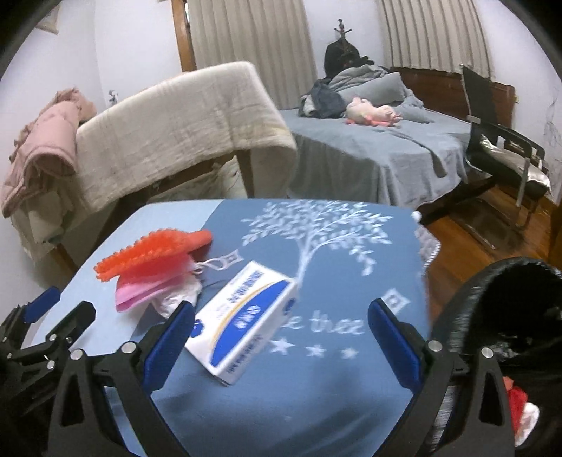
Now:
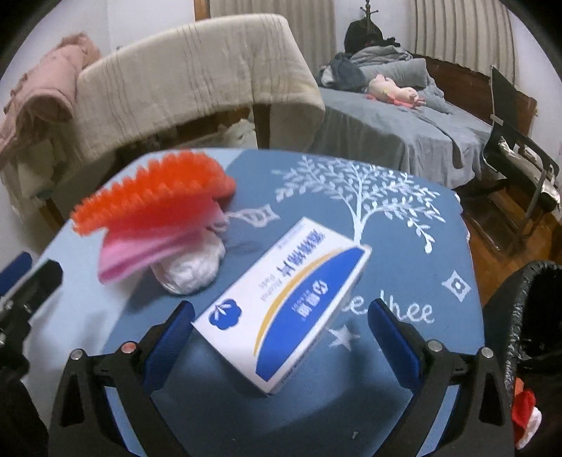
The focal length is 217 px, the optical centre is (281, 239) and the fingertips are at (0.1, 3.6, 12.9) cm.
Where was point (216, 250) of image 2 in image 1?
[194, 287]
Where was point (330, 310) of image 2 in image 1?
[258, 325]
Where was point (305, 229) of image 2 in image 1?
[250, 270]
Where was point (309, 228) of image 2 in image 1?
[253, 269]
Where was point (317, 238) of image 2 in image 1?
[258, 275]
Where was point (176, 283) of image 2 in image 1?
[168, 311]
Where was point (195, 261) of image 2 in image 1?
[179, 296]
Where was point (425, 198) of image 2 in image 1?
[374, 225]
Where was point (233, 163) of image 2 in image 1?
[212, 215]
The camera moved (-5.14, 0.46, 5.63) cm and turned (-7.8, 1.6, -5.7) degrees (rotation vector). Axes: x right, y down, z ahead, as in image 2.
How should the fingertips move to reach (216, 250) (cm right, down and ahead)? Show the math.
In image 1: (194, 287)
Lens distortion: too large to triangulate
Depth by eye ≈ 15.2 cm
Right of the camera = (x − centre x) × depth / focal length = (216 − 281) × 15.2 / 217 = -4.6 cm
Down from the camera = (y − centre y) × depth / focal length = (250 − 239) × 15.2 / 217 = 0.8 cm
Offset = (right, down, depth) − fingertips = (-4.6, 0.8, 15.2) − (0.1, 3.6, 12.9) = (-4.7, -2.8, 2.3) cm
Between the fingers? no
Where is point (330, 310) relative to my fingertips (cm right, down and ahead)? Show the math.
In image 1: (258, 325)
Lens distortion: small
Corrected for the turn = (258, 325) rotated by (7.8, -1.6, 5.7) degrees = (246, 290)
Parallax in x = 246 − 330 = -84 px
Pixels from centre = 246 − 281 = -35 px
Depth = (focal length × move right − pixels from centre × move ahead) / parallax = (217 × (-5.14) − (-35) × 5.63) / (-84) = (-1115.38 − (-197.05)) / (-84) = -918.33 / (-84) = 10.9 cm
Right of the camera ≈ 2.6 cm
Down from the camera ≈ 3.8 cm
Offset = (right, down, depth) − fingertips = (2.6, 3.8, 10.9) − (0.1, 3.6, 12.9) = (2.5, 0.2, -2.0) cm
Between the fingers? maybe
